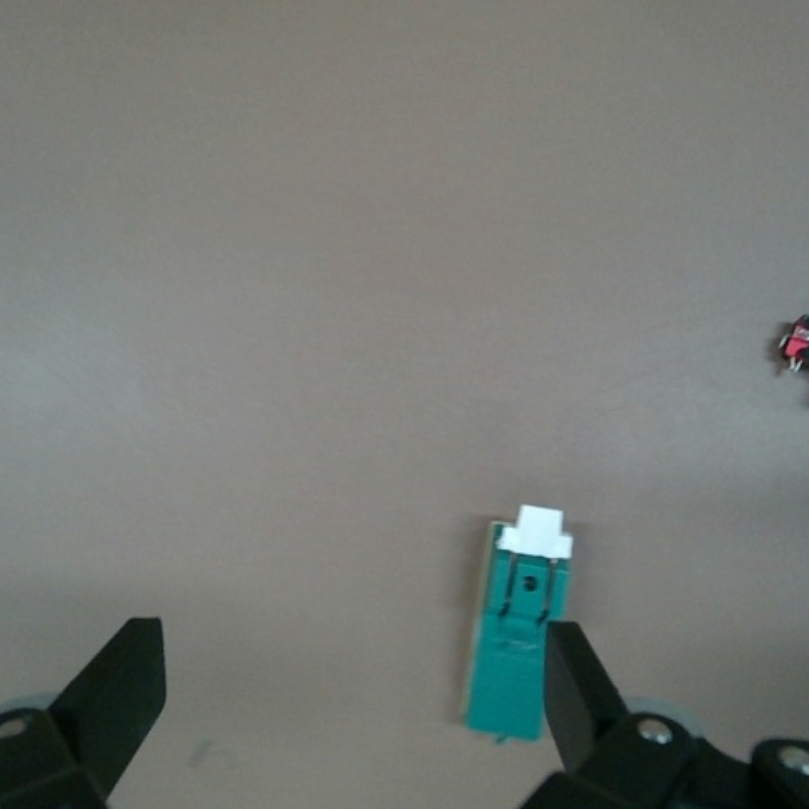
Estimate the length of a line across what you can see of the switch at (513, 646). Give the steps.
Physical size ≈ 13.6 cm
Opposite edges: (500, 737), (535, 505)
Size in the image = √((535 − 500)² + (737 − 505)²) = 235 px
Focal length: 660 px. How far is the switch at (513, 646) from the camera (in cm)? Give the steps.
Distance from the camera = focal length × physical size ÷ size in the image = 660 × 13.6 ÷ 235 = 38.2 cm
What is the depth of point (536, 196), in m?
0.440
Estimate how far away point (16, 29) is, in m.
0.475
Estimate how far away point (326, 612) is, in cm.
41.4
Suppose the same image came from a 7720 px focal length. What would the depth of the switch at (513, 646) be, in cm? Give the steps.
Distance from the camera = focal length × physical size ÷ size in the image = 7720 × 13.6 ÷ 235 = 446.8 cm
